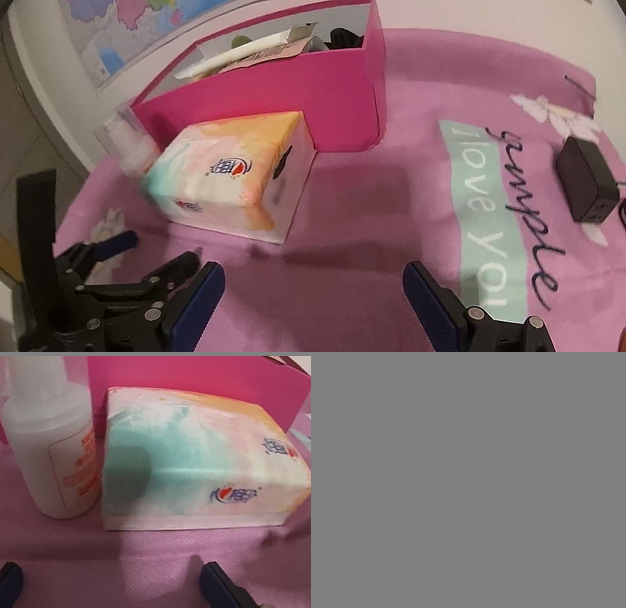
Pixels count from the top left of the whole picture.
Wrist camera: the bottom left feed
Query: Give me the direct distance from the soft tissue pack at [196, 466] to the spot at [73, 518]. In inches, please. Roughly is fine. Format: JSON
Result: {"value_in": 3}
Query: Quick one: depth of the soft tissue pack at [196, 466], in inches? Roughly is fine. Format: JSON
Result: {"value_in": 4}
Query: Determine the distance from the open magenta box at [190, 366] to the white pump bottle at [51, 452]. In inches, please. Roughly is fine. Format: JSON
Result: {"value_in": 4}
